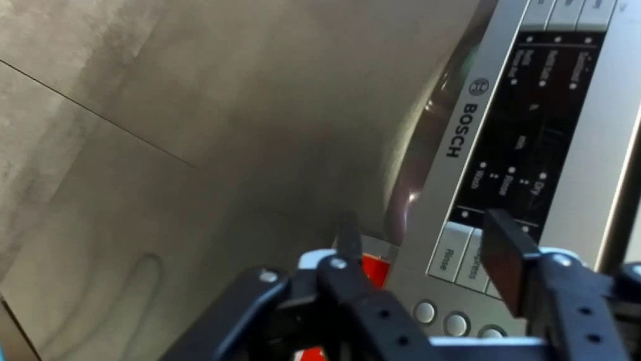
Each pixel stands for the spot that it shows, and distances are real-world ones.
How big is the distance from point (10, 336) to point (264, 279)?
64.5 cm

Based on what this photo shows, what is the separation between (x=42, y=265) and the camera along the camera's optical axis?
0.647 m

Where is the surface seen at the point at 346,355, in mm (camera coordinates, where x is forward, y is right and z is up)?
(106, 6, -40)

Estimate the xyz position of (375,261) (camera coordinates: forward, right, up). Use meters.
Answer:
(0.270, 0.033, -0.048)

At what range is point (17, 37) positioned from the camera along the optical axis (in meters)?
0.712

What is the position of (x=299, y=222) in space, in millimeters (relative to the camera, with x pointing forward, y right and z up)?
(350, -15, -32)

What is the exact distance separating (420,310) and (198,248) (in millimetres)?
251

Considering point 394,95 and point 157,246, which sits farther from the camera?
point 157,246

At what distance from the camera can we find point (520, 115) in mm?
245

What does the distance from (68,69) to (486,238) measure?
30.82 inches

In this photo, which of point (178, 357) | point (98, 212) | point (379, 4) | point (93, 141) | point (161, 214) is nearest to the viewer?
point (178, 357)

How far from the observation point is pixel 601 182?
20.7 centimetres

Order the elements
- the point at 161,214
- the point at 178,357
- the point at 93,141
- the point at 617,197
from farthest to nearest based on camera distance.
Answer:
the point at 93,141 > the point at 161,214 > the point at 617,197 > the point at 178,357

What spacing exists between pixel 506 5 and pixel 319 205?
184 millimetres

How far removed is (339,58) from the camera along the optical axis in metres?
0.416

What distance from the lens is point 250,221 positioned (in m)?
0.392

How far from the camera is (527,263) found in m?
0.129

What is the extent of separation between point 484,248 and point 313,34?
0.354m

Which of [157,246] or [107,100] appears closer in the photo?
[157,246]

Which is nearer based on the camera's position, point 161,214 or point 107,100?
point 161,214

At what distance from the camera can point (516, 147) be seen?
9.39 inches

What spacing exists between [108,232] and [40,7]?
40.3cm

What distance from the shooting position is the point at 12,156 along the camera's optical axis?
2.396 feet
